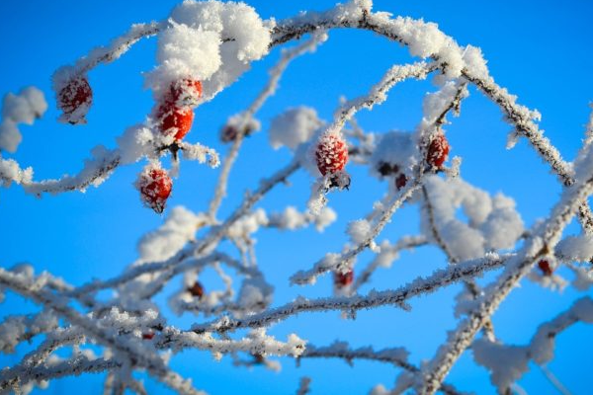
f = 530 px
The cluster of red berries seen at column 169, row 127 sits 20cm from the camera.
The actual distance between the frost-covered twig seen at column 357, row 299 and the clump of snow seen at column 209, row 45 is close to 12cm.
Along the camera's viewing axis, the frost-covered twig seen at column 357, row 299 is 22cm out.
